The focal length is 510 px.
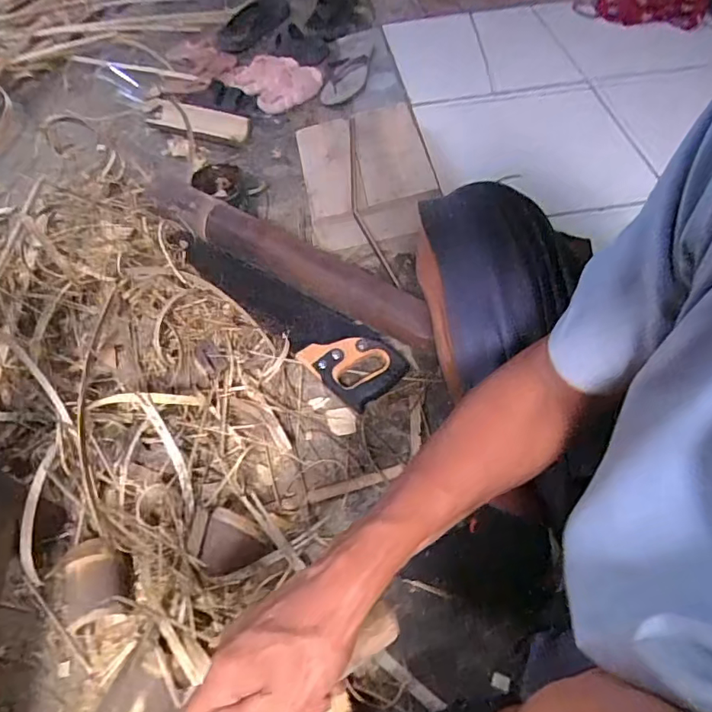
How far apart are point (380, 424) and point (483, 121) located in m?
0.74

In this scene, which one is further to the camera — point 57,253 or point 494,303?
point 57,253

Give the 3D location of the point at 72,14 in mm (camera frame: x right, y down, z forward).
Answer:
(-766, -920, 1364)

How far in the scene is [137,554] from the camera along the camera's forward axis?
663 mm

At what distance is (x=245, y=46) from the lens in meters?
1.31

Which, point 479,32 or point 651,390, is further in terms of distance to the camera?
point 479,32

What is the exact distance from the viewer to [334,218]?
0.89m

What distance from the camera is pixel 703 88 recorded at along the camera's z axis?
1.10 meters

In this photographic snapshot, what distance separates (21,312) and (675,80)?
53.88 inches

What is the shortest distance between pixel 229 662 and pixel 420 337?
534 millimetres

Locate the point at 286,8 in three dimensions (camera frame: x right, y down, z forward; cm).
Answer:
(-18.0, -89.4, 130.2)

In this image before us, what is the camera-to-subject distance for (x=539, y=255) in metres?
0.51

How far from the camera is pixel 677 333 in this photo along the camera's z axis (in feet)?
0.83

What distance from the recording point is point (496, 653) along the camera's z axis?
1.931 ft

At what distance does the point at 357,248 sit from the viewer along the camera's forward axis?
945mm

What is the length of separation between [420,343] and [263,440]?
27.8 cm

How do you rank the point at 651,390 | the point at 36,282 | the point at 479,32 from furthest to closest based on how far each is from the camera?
1. the point at 479,32
2. the point at 36,282
3. the point at 651,390

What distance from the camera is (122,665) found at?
59.9cm

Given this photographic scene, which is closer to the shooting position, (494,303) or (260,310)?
(494,303)

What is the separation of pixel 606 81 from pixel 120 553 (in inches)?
51.43

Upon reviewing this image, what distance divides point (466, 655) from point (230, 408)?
459 millimetres

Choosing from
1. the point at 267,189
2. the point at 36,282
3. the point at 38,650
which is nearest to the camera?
the point at 38,650

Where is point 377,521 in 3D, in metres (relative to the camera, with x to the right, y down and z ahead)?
(0.015, 0.111, 0.341)
